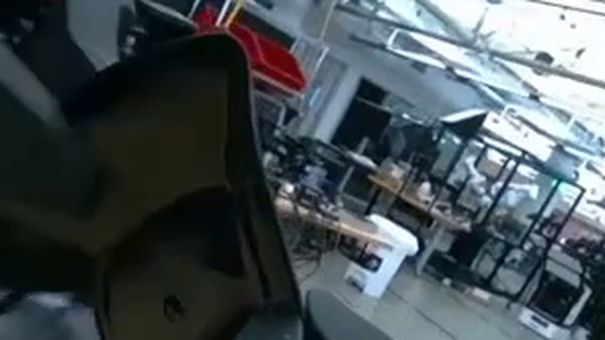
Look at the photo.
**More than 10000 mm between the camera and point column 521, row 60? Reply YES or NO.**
NO

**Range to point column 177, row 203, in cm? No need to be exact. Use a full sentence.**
The depth of point column 177, row 203 is 11 cm.

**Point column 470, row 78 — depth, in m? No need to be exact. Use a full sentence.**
The distance from the camera to point column 470, row 78 is 4.84 m.

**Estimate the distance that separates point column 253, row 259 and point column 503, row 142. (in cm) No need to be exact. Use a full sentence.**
distance from point column 253, row 259 to point column 503, row 142 is roughly 495 cm

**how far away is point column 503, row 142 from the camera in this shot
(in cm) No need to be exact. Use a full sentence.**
Relative to the camera, point column 503, row 142 sits at a depth of 485 cm.

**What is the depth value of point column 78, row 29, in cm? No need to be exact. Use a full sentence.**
The depth of point column 78, row 29 is 17 cm.

